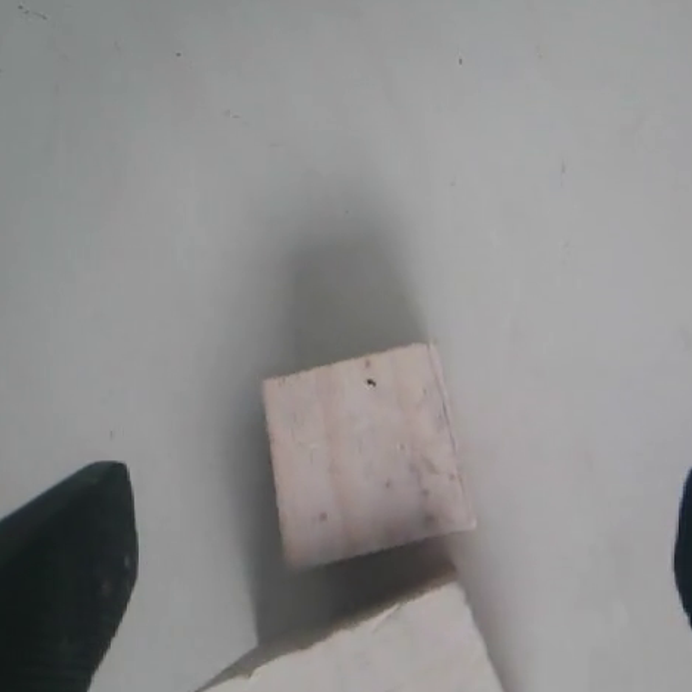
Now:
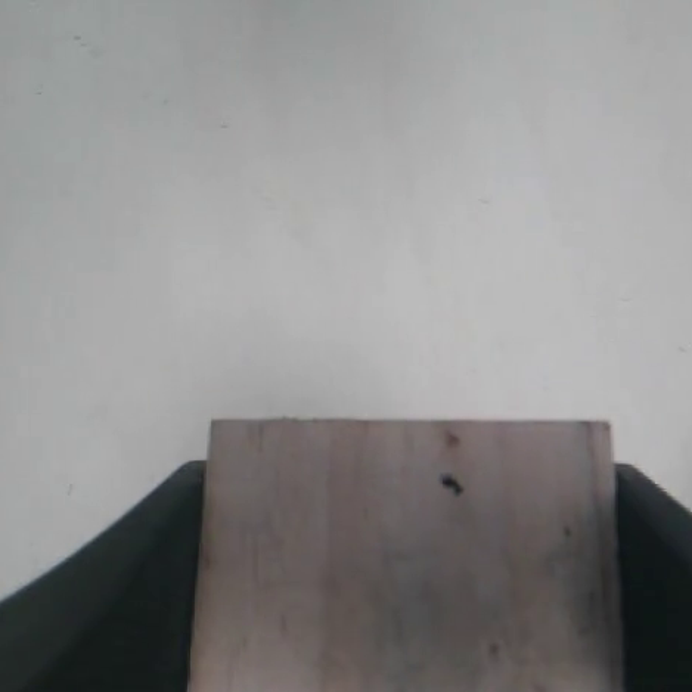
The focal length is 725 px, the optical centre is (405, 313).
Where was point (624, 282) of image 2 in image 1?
[639, 122]
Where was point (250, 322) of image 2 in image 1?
[253, 244]
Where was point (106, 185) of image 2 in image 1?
[89, 137]
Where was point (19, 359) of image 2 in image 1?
[43, 322]
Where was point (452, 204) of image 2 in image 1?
[438, 80]
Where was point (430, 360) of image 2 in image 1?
[442, 247]
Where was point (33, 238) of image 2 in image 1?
[31, 204]
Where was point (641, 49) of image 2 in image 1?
out of view
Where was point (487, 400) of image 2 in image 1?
[509, 276]
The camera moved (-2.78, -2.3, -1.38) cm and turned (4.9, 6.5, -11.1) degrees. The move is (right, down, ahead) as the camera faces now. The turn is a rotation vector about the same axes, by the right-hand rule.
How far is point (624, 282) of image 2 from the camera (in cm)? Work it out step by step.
In image 1: (639, 122)
Lens distortion: small
Corrected for the turn = (639, 122) rotated by (-4.9, -6.5, 11.1) degrees = (573, 230)
Shift in y = 230 − 282 = -52 px
Pixels from centre = 230 − 313 = -83 px
Depth = (focal length × move down − pixels from centre × move ahead) / shift = (725 × (-2.3) − (-83) × (-1.38)) / (-52) = (-1667.5 − 114.54) / (-52) = -1782.04 / (-52) = 34.3 cm
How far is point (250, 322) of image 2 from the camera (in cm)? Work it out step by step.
In image 1: (253, 244)
Lens distortion: small
Corrected for the turn = (253, 244) rotated by (-4.9, -6.5, 11.1) degrees = (177, 268)
Shift in x = 177 − 250 = -73 px
Pixels from centre = 177 − 405 = -228 px
Depth = (focal length × move right − pixels from centre × move ahead) / shift = (725 × (-2.78) − (-228) × (-1.38)) / (-73) = (-2015.5 − 314.64) / (-73) = -2330.14 / (-73) = 31.9 cm
